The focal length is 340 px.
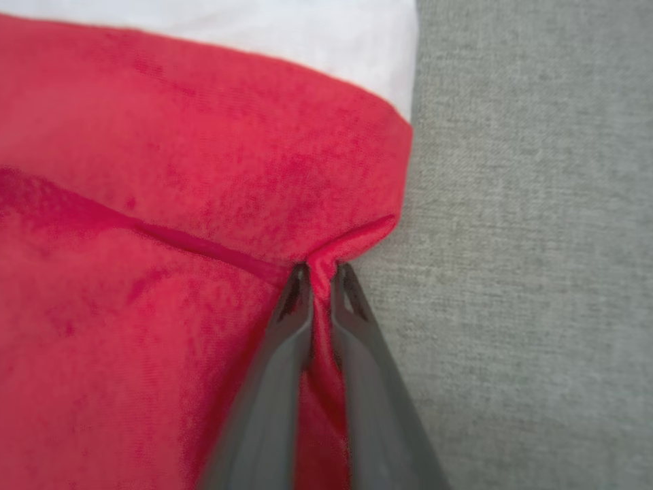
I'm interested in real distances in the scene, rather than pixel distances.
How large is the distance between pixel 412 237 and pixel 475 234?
0.02 meters

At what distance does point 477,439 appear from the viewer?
0.09 m

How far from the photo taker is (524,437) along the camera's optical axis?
0.296 feet

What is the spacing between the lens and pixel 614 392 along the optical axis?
3.59 inches

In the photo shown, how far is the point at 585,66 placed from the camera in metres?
0.11

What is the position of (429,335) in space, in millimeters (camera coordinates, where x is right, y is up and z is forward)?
(28, -25, 95)

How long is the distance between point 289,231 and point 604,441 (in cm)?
10.1

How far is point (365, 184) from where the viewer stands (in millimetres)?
97

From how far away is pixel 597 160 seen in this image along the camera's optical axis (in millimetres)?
103

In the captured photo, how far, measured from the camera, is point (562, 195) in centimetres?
10.1

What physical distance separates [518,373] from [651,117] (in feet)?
0.30

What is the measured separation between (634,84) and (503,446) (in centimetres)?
11.9

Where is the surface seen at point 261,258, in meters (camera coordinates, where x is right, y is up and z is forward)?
(-0.019, -0.004, 0.098)

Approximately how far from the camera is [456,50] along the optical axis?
0.371 feet

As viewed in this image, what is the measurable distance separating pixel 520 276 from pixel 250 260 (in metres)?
0.08

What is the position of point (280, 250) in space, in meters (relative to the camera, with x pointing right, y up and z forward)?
(-0.014, -0.001, 0.098)

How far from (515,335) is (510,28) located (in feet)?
0.33

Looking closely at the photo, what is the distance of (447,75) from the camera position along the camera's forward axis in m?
0.11
